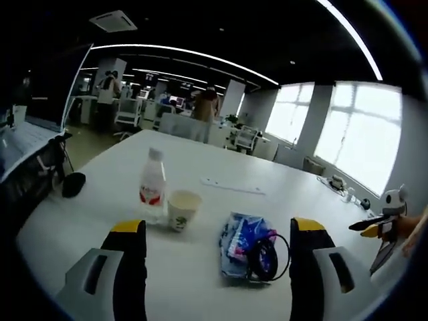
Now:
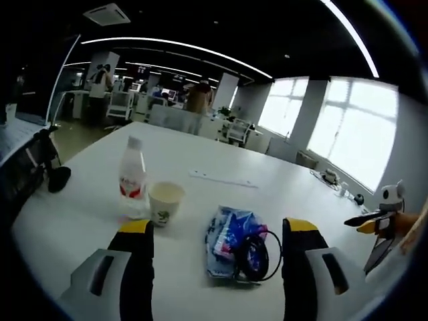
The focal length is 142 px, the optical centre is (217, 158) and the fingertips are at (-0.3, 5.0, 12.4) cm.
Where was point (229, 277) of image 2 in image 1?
[242, 277]
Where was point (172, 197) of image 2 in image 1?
[189, 204]
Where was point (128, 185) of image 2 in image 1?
[148, 193]
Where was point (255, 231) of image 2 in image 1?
[265, 235]
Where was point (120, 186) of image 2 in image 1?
[140, 194]
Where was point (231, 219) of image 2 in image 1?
[242, 225]
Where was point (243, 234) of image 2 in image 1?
[254, 238]
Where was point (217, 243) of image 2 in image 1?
[230, 247]
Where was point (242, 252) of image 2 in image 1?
[254, 254]
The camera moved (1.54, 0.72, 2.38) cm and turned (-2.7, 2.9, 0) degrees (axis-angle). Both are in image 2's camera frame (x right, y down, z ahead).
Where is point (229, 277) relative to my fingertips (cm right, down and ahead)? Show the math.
In image 1: (242, 277)
Lens distortion: too large to triangulate
Depth ≈ 17.0 cm
Right of the camera ≈ 1.8 cm
Down from the camera ≈ 19.5 cm
From the fingertips = (right, down, depth) − fingertips = (1.8, 19.5, 17.0) − (-0.3, 5.0, 12.4) = (2.1, 14.5, 4.6) cm
Would the fingertips close on that exact spot? no
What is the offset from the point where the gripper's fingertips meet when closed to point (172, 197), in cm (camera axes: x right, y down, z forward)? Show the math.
In image 1: (189, 204)
Lens distortion: too large to triangulate
Depth ≈ 27.1 cm
Right of the camera ≈ -9.3 cm
Down from the camera ≈ 7.9 cm
From the fingertips = (right, down, depth) − fingertips = (-9.3, 7.9, 27.1) − (-0.3, 5.0, 12.4) = (-9.0, 2.9, 14.7) cm
Would the fingertips close on that exact spot? no
